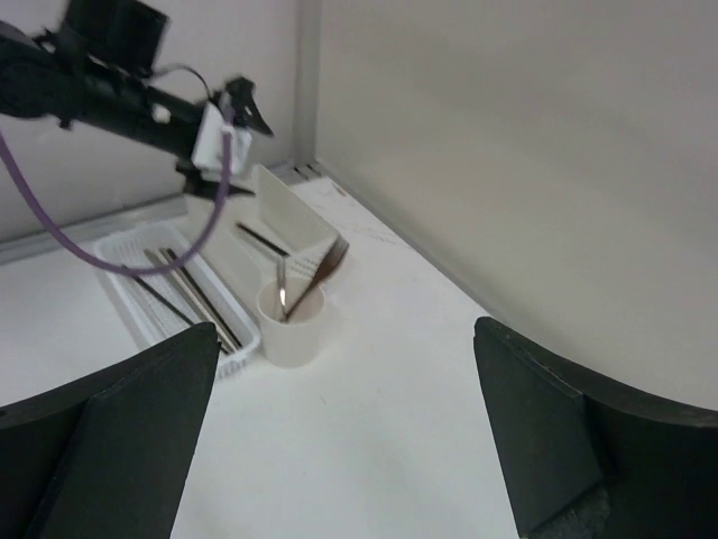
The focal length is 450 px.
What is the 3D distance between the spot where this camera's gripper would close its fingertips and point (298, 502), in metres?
0.331

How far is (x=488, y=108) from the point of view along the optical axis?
54.2cm

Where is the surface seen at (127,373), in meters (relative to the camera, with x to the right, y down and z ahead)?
(-0.052, 0.022, 0.098)

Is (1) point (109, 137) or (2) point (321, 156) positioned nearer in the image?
(1) point (109, 137)

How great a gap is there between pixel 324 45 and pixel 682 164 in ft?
1.923

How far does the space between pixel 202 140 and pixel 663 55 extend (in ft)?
1.349

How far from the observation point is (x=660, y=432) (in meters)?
0.057

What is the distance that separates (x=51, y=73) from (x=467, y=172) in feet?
1.541

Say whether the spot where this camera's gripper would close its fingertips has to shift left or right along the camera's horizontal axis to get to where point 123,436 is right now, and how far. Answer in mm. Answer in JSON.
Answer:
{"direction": "left", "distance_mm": 44}

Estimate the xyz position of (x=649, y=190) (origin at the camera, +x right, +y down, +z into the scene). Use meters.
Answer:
(0.281, -0.080, 0.429)

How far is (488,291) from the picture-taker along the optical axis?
25.75 inches

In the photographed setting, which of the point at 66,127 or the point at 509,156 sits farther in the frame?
the point at 509,156

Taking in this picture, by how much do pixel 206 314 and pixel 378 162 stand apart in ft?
1.262

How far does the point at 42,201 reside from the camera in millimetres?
690

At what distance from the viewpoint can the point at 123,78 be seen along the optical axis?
1.276 feet

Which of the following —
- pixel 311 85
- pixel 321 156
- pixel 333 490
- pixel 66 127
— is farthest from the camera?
pixel 321 156

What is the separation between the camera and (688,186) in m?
0.401

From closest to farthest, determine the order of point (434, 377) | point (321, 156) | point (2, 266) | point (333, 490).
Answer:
1. point (333, 490)
2. point (434, 377)
3. point (2, 266)
4. point (321, 156)

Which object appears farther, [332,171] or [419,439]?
[332,171]

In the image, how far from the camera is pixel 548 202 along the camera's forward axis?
0.524m

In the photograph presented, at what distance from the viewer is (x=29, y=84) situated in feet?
1.109

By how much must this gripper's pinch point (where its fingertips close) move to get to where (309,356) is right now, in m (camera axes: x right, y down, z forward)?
(-0.056, 0.079, 0.372)

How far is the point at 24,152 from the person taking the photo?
63.4 centimetres

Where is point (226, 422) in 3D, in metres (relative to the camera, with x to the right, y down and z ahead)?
(-0.141, 0.156, 0.460)

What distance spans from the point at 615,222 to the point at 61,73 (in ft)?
1.752

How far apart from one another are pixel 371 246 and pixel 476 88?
0.901ft

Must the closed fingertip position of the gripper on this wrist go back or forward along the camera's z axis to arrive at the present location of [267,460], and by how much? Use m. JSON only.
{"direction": "forward", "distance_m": 0.287}
